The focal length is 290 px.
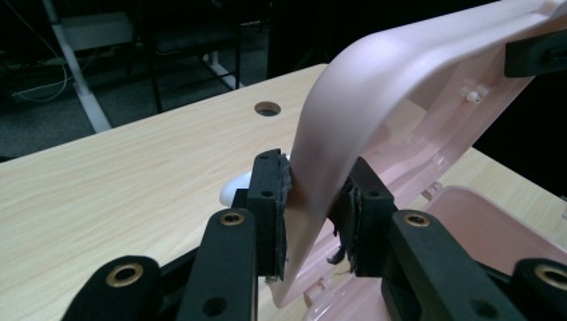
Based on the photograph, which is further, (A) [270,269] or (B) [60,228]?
(B) [60,228]

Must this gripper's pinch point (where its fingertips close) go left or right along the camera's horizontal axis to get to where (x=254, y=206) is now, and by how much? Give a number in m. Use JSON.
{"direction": "left", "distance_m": 0.017}

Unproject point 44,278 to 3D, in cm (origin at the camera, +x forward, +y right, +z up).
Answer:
(29.1, -24.2, -12.0)

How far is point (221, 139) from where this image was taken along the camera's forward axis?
1.547ft

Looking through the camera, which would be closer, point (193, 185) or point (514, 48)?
point (514, 48)

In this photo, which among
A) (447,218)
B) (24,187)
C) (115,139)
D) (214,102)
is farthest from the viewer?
(214,102)

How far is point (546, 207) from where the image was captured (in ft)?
1.438

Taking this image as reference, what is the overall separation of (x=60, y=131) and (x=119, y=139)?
1.186 metres

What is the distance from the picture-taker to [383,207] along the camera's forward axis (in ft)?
0.250

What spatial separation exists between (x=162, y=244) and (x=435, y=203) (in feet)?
0.957

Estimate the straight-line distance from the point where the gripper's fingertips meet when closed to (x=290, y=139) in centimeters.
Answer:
37.9

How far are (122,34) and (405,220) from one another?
5.663 feet

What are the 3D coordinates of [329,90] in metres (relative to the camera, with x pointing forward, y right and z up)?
(0.079, 0.012, 0.019)

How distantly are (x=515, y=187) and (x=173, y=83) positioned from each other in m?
1.713

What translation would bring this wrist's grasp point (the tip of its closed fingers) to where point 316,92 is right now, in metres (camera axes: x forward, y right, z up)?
(-0.031, 0.000, 0.027)

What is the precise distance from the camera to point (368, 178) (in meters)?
0.087

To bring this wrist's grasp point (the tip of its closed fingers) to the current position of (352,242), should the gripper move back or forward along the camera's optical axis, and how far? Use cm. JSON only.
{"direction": "back", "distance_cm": 3.4}

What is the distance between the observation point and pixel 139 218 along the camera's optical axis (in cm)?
35.2

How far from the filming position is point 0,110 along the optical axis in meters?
1.386

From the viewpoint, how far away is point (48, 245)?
12.44 inches

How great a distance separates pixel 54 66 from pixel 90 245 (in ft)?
6.051

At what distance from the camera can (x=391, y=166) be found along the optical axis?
24.1 cm

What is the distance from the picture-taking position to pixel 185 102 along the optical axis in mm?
1612

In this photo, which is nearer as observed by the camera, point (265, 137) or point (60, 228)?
point (60, 228)

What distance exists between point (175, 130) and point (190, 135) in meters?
0.028

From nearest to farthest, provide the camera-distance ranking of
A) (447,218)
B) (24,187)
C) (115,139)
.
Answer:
(447,218) → (24,187) → (115,139)

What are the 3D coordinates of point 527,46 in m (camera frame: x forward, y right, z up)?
(0.174, 0.147, 0.069)
